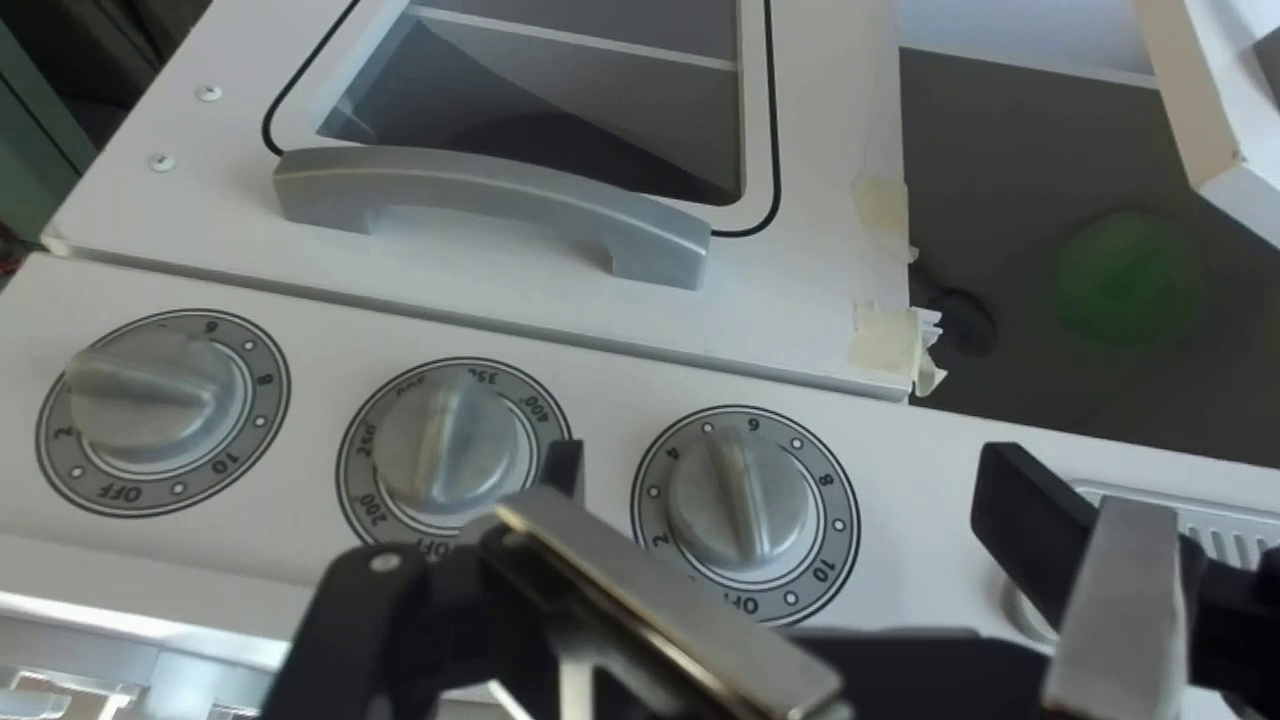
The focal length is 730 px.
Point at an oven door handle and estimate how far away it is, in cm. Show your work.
Position in the image: (489, 200)
Edges: (275, 169), (709, 243)
Size in the image = sqrt((709 - 275)**2 + (243 - 169)**2) = 440 px
Actual size ~ 12.2 cm
Distance from the camera = focal length * actual size / size in the image = 730 * 12.2 / 440 = 20.2 cm
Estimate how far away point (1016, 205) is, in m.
0.368
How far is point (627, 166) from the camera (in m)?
0.314
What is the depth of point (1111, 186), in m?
0.346
